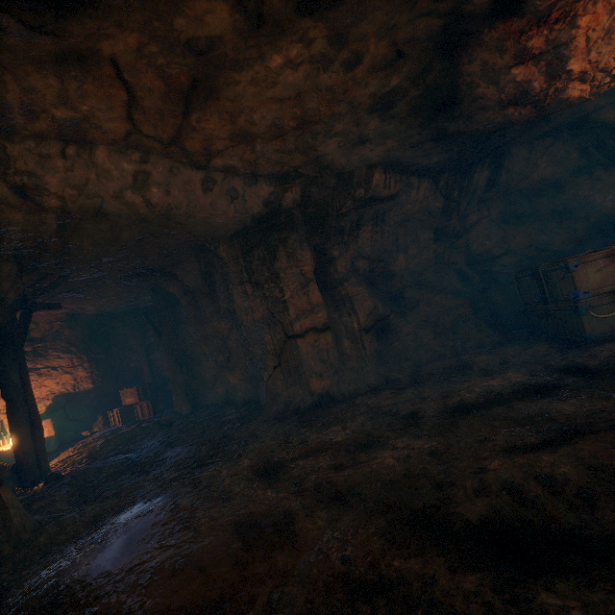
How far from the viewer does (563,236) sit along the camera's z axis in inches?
369

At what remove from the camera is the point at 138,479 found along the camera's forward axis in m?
5.50

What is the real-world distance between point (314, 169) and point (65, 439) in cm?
1260

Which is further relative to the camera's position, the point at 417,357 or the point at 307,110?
the point at 417,357

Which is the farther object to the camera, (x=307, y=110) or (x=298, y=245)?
(x=298, y=245)

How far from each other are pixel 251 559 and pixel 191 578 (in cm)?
47

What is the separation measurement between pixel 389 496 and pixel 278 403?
415 centimetres

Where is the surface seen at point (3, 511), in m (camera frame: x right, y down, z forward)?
(-3.79, 2.55, 3.84)

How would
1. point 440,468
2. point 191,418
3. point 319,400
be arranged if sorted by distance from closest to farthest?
point 440,468, point 319,400, point 191,418

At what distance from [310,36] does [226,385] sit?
9330mm

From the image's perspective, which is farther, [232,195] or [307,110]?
[232,195]

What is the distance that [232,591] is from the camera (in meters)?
2.22

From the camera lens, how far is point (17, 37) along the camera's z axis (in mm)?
2902

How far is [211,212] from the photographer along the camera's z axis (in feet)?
20.6

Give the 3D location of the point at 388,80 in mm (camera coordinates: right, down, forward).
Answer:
(1279, -3580, 4844)

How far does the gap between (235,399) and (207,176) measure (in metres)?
6.88

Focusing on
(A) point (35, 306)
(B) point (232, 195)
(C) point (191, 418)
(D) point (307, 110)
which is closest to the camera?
(D) point (307, 110)

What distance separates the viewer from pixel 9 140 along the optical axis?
3.97 m

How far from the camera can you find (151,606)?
223cm

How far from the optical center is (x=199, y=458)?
5.58 m

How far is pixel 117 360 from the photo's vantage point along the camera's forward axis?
12.9m

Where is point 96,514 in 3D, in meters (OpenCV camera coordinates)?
(-2.95, 2.89, 4.30)

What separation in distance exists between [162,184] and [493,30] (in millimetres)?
5513
